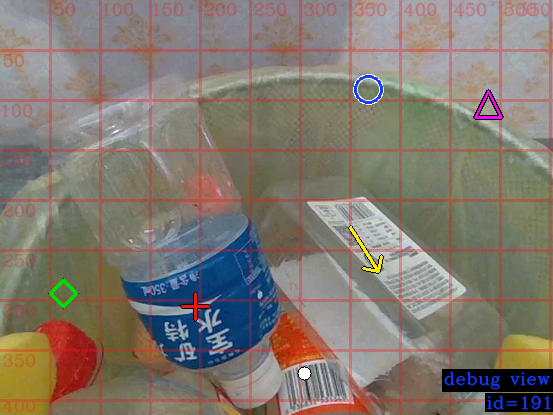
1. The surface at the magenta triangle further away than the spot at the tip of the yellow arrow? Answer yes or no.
yes
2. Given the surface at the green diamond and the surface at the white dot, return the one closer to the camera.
the surface at the green diamond
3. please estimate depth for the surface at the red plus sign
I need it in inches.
7.1 inches
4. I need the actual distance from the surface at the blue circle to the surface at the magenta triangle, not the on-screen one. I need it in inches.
13.9 inches
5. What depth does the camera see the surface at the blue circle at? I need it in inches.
9.5 inches
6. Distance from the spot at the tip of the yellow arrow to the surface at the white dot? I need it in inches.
2.6 inches
